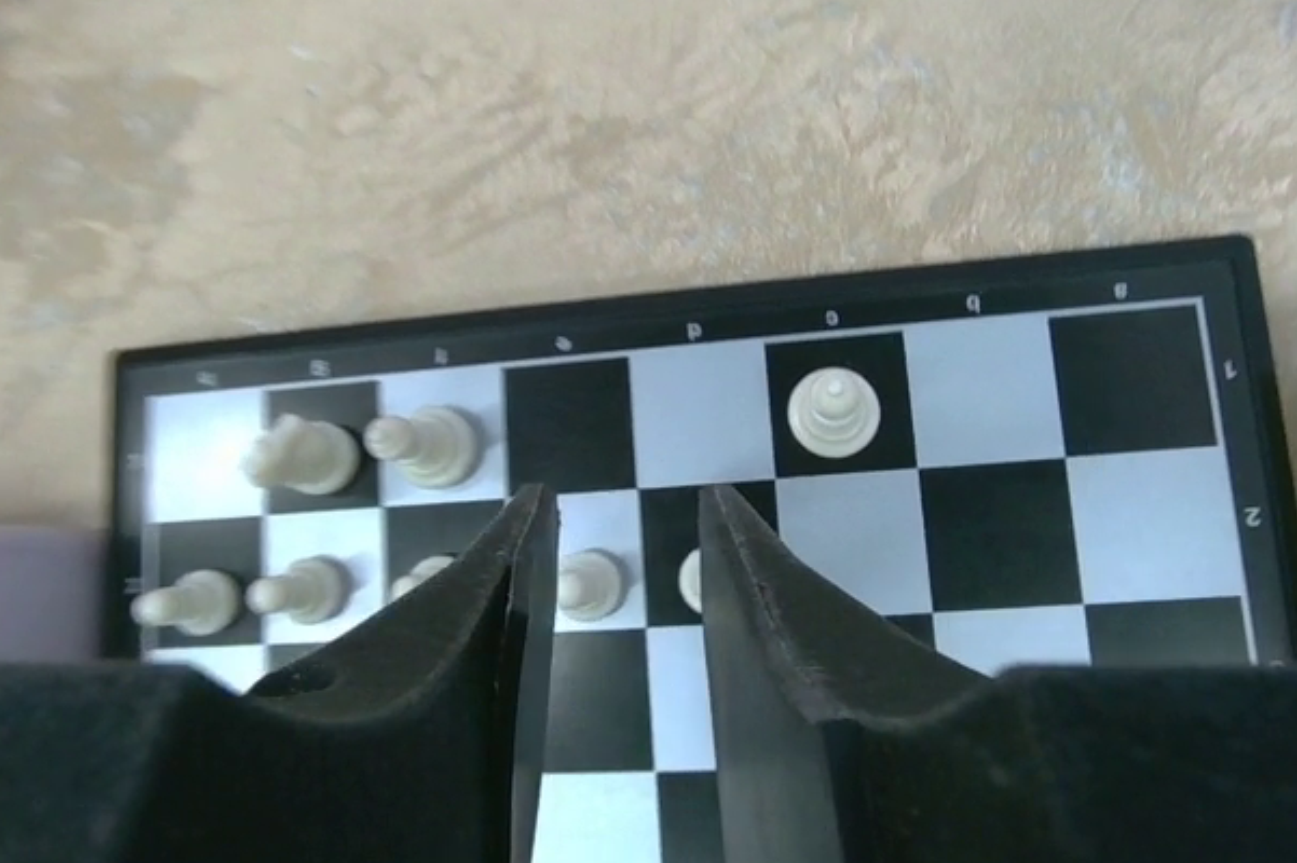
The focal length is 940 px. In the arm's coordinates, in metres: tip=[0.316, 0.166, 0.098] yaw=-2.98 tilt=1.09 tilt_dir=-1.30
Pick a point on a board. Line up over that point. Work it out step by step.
Board: pixel (1054, 523)
Where the gripper would land: (701, 533)
Error right in the picture ≈ 0.078 m
Error up in the picture ≈ 0.000 m
Picture right, in the arm's axes = (cos(yaw), sin(yaw)) = (cos(-2.98), sin(-2.98)) = (-0.987, -0.161)
Picture up, in the arm's axes = (-sin(yaw), cos(yaw)) = (0.161, -0.987)
Move = error right × picture right + error up × picture up = 0.078 × (-0.987, -0.161) + 0.000 × (0.161, -0.987) = (-0.077, -0.013) m
Target = tip + move = (0.316, 0.166) + (-0.077, -0.013) = (0.239, 0.153) m
Length of the move = √((-0.077)² + (-0.013)²) = 0.078 m
Lined up to begin with (within 0.02 m)? 0.078 ≥ 0.02, so no
